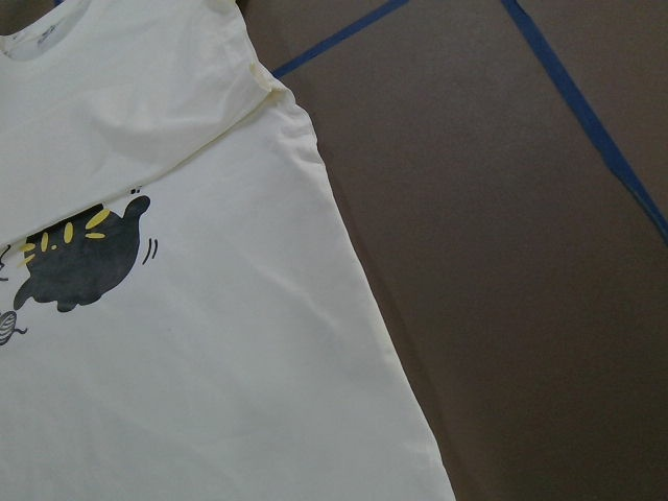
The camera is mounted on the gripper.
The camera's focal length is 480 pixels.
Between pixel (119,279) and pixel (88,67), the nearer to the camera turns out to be pixel (119,279).
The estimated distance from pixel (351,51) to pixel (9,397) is 392 mm.
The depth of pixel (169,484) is 316 mm.
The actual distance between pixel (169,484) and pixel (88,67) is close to 412 mm.
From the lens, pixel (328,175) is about 343 mm away.
